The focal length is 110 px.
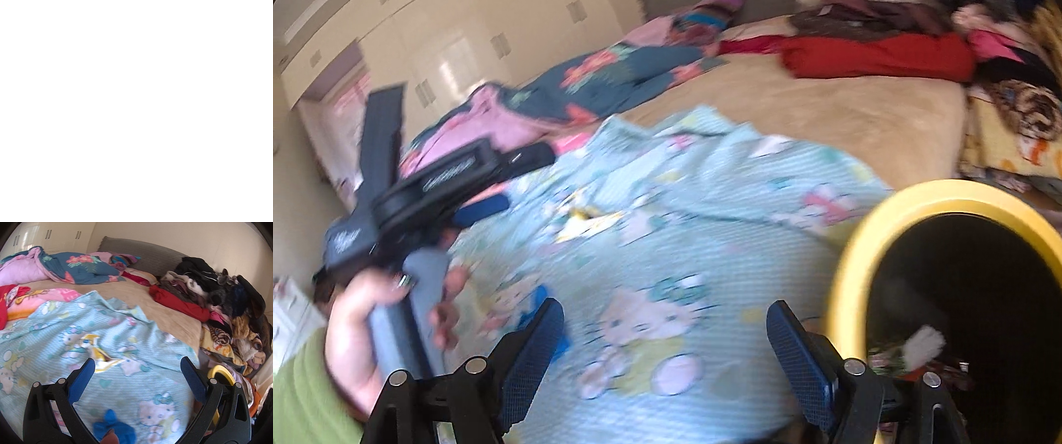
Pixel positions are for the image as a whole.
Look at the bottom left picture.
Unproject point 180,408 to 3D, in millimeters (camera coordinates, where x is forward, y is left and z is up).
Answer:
(183, -106, -185)

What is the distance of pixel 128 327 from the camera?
35.4 cm

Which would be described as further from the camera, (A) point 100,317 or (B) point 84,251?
(B) point 84,251

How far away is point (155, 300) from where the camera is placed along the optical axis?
747 millimetres

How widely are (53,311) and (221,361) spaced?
3.816 feet

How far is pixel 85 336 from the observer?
0.238m

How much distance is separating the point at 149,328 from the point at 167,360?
0.137 metres

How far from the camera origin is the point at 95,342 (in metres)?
0.231

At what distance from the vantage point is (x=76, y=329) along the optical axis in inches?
10.19

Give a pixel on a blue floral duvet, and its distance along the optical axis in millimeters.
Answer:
(82, 266), 575 millimeters

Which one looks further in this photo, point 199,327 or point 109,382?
point 199,327

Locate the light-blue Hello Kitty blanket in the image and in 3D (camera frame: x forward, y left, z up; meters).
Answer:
[51, 345], at (0.190, 0.205, -0.035)

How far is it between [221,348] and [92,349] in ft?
3.057

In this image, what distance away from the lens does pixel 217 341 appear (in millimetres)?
662

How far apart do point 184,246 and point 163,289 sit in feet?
3.861

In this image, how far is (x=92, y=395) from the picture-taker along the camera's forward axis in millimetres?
162

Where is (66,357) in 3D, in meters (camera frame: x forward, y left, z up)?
(0.193, 0.158, -0.060)

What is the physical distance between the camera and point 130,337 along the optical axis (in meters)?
0.322

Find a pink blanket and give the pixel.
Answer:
(25, 300)

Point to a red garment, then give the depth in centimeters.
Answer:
(179,302), 71.1 centimeters

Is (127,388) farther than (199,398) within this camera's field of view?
Yes
